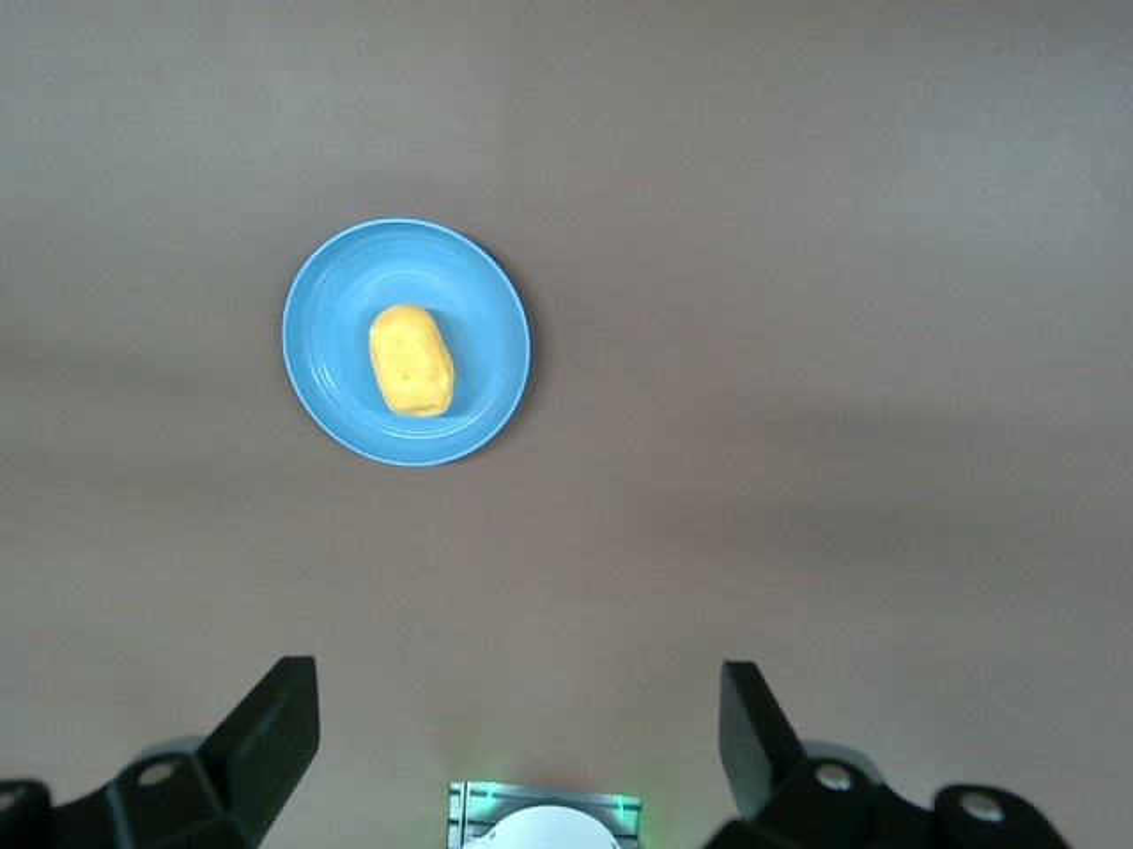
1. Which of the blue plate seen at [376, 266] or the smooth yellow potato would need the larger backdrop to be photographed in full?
the blue plate
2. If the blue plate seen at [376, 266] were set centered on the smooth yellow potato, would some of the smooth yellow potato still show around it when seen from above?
no
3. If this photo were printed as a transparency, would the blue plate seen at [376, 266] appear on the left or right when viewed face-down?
right
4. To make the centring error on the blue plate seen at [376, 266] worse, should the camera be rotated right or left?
right
